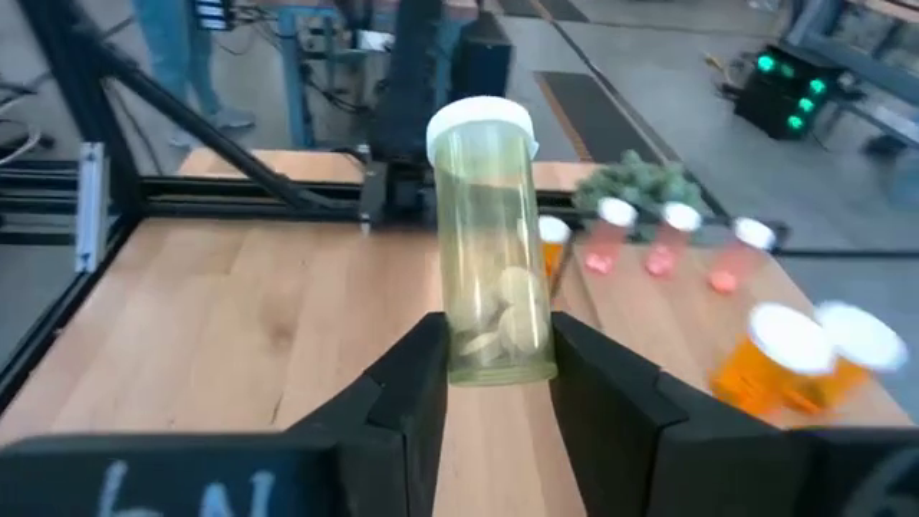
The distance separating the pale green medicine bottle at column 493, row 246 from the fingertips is 2.2 cm.
